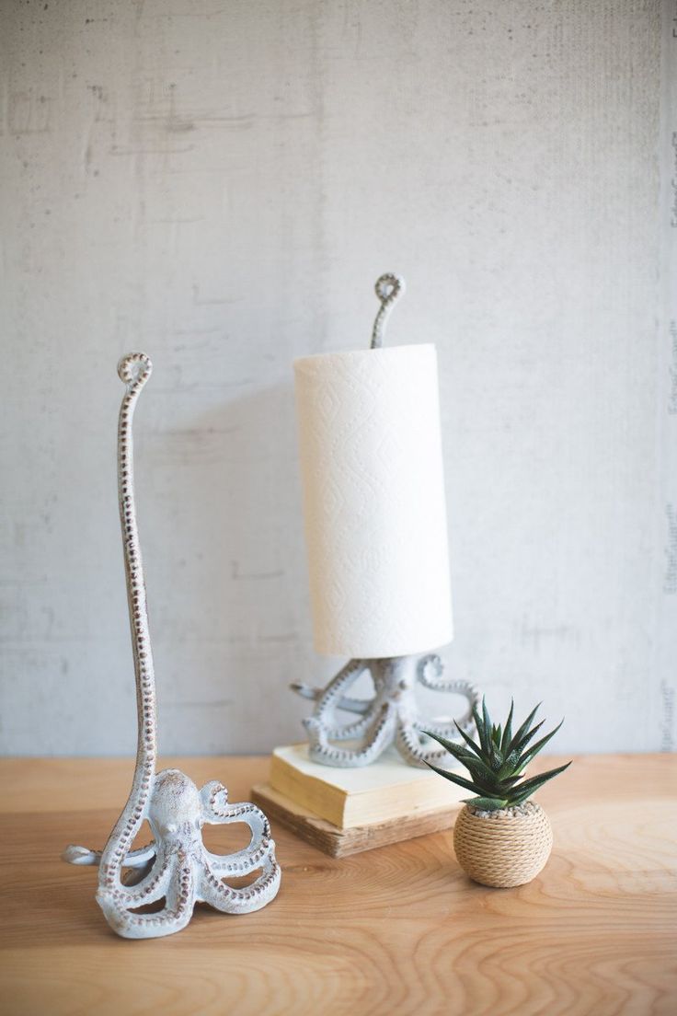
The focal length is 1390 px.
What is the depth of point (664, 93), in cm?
142.0
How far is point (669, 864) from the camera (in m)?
1.183
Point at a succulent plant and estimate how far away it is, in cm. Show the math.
Pixel: (498, 761)
Edge pixels: (428, 765), (569, 762)
Apparent span = sqrt((569 - 428)^2 + (765 - 762)^2) = 141 px
Actual span ≈ 11.8 cm
Depth = focal length * actual span / apparent span = 1390 * 11.8 / 141 = 116.3 cm
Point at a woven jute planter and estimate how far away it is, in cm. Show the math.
Pixel: (502, 844)
Edge pixels: (453, 848), (551, 838)
Apparent span = sqrt((551 - 453)^2 + (848 - 838)^2) = 99 px
Actual span ≈ 8.1 cm
Depth = focal length * actual span / apparent span = 1390 * 8.1 / 99 = 113.7 cm
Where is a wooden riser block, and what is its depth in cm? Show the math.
Pixel: (354, 834)
Edge pixels: (255, 803), (448, 828)
Apparent span = sqrt((448 - 255)^2 + (828 - 803)^2) = 195 px
Actual span ≈ 17.5 cm
Depth = focal length * actual span / apparent span = 1390 * 17.5 / 195 = 124.7 cm
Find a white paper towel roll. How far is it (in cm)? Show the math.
Pixel: (373, 501)
Edge pixels: (364, 352), (383, 653)
Apparent span = sqrt((383 - 364)^2 + (653 - 352)^2) = 302 px
Actual span ≈ 27.6 cm
Depth = focal length * actual span / apparent span = 1390 * 27.6 / 302 = 127.0 cm
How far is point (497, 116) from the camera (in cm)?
142.9
